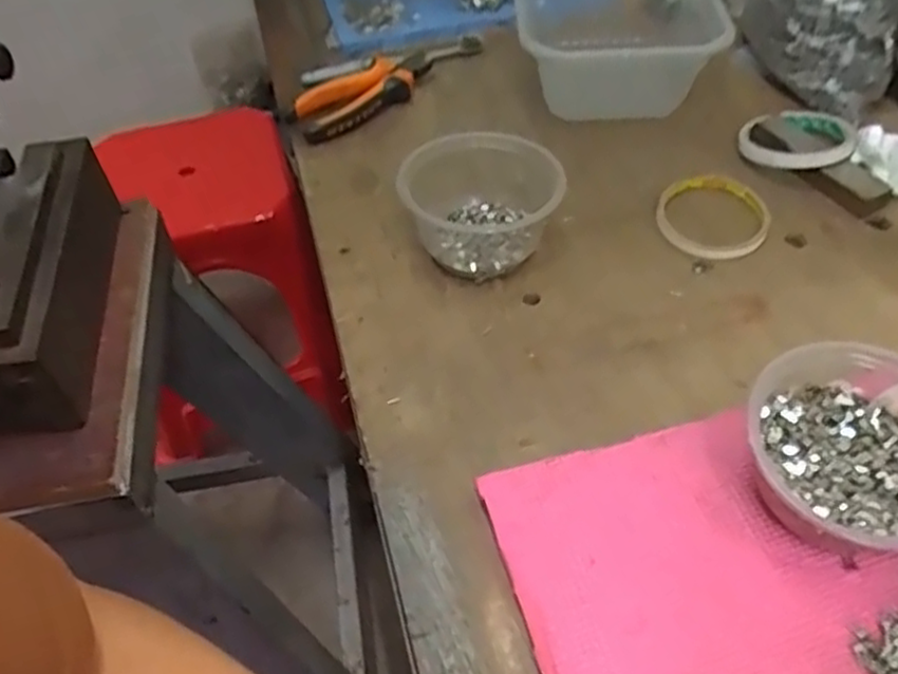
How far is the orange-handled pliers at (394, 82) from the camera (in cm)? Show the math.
Opposite edges: (301, 129), (480, 39)
Physical span across the view ≈ 18.8 cm
Span in pixels = √((480 − 301)² + (129 − 39)²) = 200 px
Focal length ≈ 750 px
Distance from the camera = focal length × physical span ÷ span in pixels = 750 × 18.8 ÷ 200 = 70.5 cm
